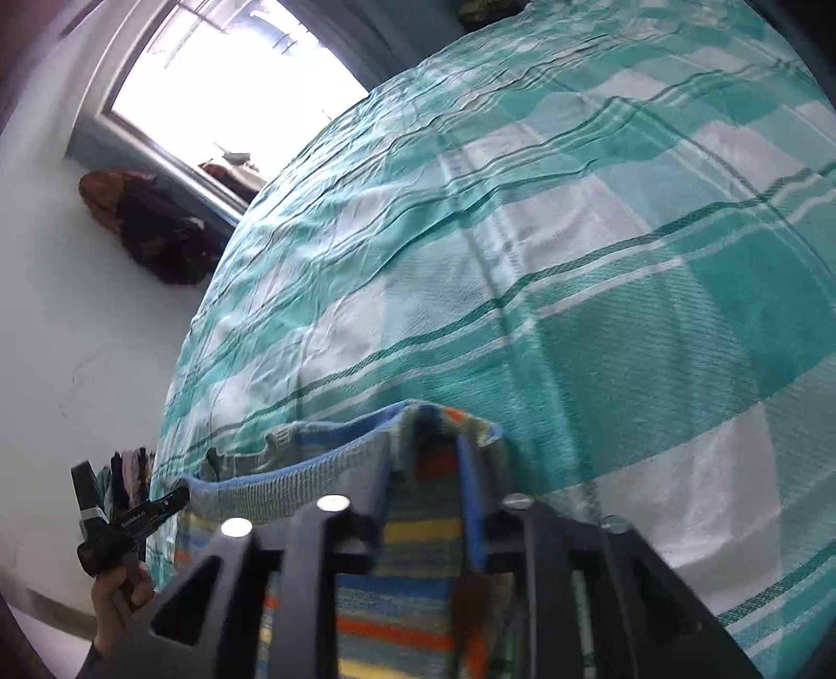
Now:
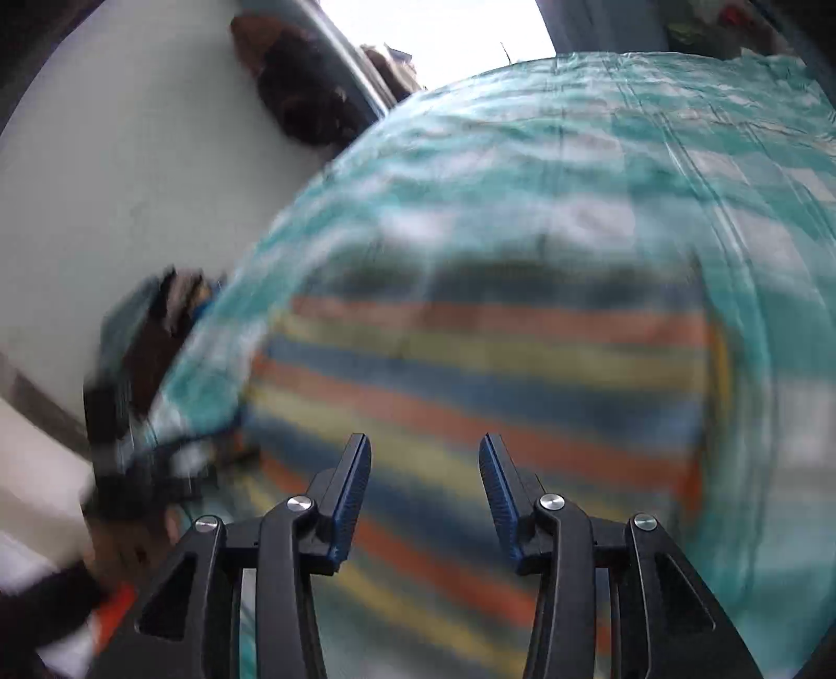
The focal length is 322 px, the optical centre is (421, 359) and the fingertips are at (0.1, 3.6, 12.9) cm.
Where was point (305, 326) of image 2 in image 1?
[196, 520]
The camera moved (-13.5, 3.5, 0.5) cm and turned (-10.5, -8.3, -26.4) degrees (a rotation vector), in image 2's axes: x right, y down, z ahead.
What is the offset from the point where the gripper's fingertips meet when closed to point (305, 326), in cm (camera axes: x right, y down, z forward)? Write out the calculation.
Match in image 1: (196, 520)
Lens distortion: too large to triangulate
Depth ≈ 30.4 cm
Right of the camera ≈ -11.5 cm
Down from the camera ≈ -3.3 cm
From the fingertips = (right, down, depth) − fingertips = (-11.5, -3.3, 30.4) − (0.1, 3.6, 12.9) = (-11.6, -6.9, 17.5) cm
Would closing now pinch that exact spot? no
